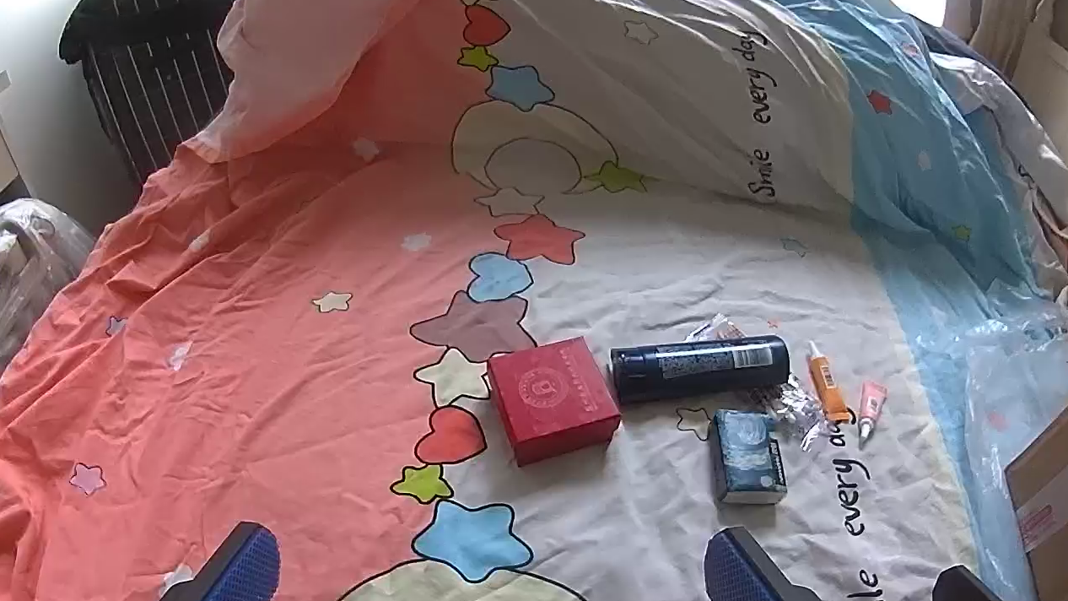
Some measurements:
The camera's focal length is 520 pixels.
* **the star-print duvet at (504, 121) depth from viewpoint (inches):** 20.2
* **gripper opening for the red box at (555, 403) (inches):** 2.8
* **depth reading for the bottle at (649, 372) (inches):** 13.7
